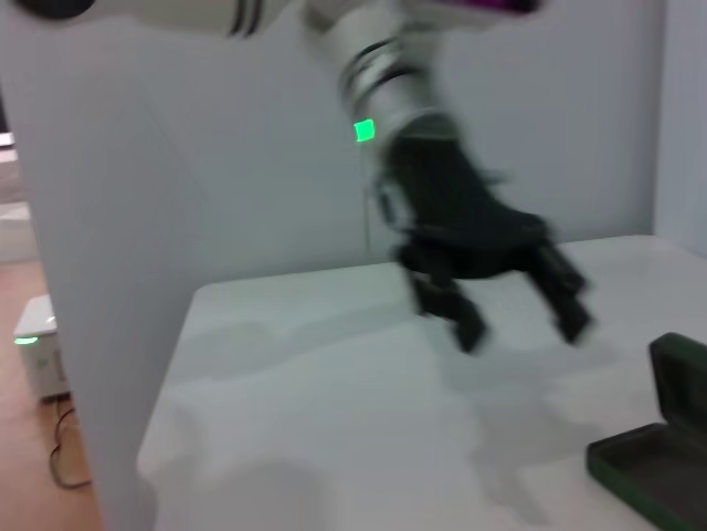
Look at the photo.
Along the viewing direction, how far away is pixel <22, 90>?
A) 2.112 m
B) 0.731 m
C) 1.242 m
B
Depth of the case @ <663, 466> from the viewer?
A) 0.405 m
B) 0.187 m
A
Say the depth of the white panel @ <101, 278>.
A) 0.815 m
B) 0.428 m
A
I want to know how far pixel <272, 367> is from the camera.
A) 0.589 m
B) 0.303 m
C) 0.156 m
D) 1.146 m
A
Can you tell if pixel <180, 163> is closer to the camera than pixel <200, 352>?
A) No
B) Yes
A
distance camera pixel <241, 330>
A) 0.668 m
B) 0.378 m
A
